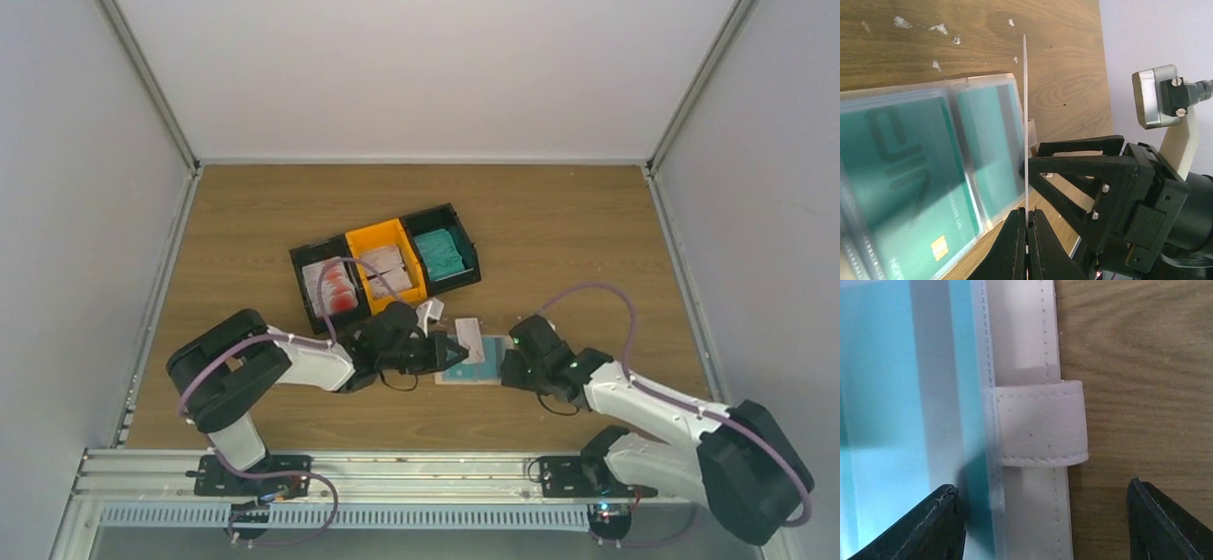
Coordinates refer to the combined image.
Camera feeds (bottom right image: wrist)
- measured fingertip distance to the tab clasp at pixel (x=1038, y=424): 0.9 in
